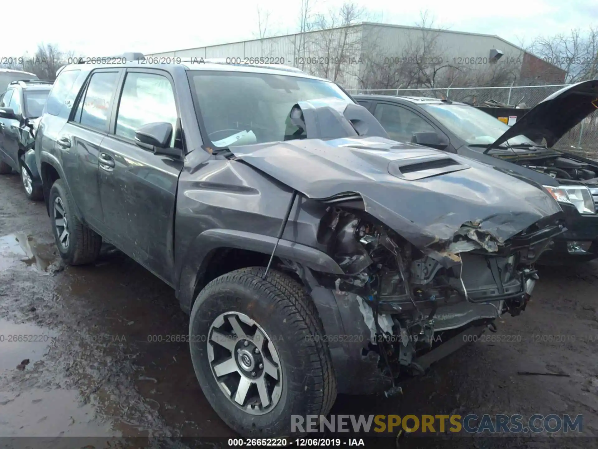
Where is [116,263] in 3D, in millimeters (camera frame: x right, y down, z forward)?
(-2062, 445, 4906)

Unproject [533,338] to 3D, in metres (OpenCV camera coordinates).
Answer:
(1.97, 0.95, 3.64)

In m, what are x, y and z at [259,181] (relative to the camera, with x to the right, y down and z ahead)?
(-0.21, -0.23, 2.32)

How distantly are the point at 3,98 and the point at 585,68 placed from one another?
60.6 ft

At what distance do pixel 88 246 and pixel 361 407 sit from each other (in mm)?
3225

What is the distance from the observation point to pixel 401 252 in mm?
2031

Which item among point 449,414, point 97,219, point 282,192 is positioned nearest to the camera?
point 282,192

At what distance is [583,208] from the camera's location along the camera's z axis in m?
4.25

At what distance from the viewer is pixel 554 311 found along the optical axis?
4.10m

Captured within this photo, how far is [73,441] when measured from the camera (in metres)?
2.43

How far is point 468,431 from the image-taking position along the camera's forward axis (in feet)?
8.54

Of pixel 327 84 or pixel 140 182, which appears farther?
pixel 327 84

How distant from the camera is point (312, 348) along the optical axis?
2088 millimetres

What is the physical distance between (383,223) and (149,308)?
2.73 meters

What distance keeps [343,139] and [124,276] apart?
115 inches

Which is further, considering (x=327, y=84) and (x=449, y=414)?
(x=327, y=84)

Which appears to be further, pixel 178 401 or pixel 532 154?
pixel 532 154

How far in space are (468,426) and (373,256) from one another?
4.59ft

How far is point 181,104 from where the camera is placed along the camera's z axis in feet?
9.45

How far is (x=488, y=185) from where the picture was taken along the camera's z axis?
2410mm

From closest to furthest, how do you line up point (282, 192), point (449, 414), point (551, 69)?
point (282, 192) < point (449, 414) < point (551, 69)

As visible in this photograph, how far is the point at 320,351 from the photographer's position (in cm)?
210

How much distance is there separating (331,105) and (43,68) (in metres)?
34.9
